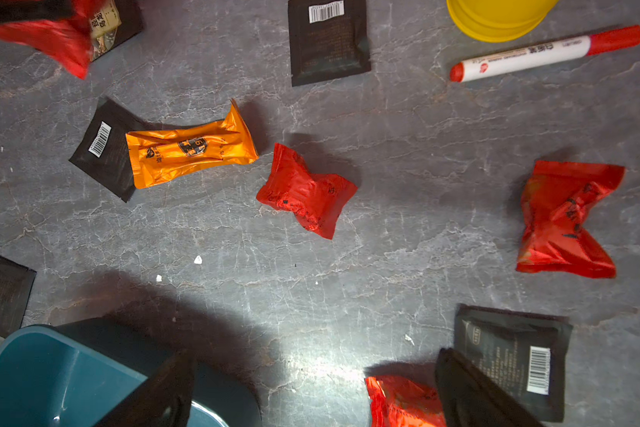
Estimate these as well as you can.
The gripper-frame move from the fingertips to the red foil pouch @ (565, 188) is 196 mm to the right, 19 mm up and 128 mm forward.
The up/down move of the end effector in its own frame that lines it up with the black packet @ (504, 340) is 98 mm down.
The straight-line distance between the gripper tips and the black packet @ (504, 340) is 214 mm.
